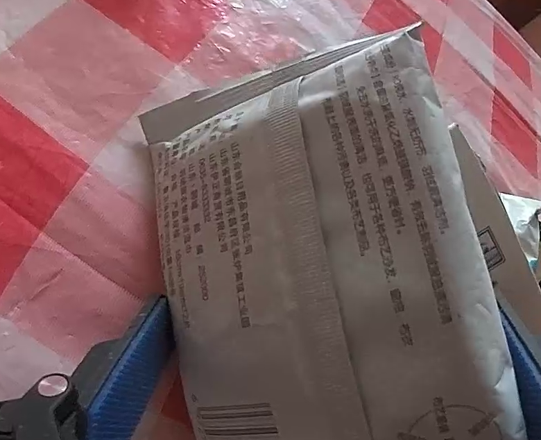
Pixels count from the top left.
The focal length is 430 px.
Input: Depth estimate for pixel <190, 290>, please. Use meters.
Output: 0.114
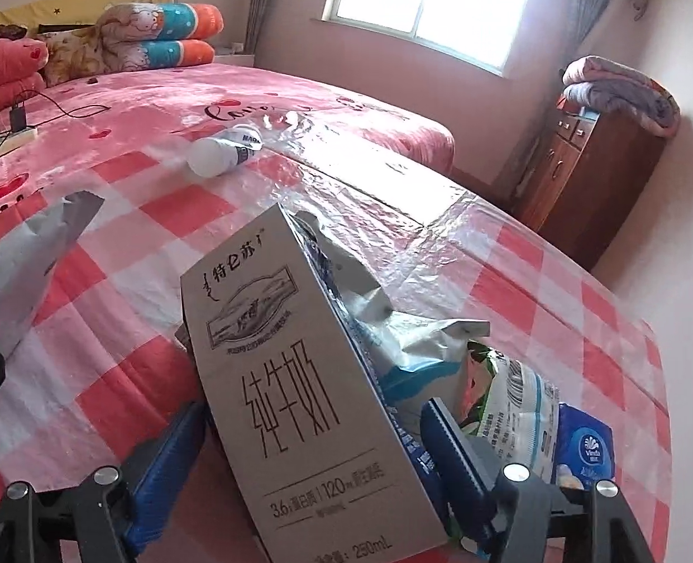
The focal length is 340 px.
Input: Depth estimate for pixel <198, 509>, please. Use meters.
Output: 0.096
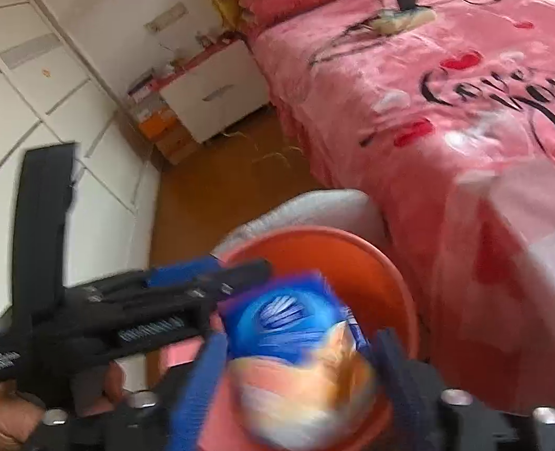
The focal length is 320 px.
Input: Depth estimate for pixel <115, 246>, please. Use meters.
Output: 1.188
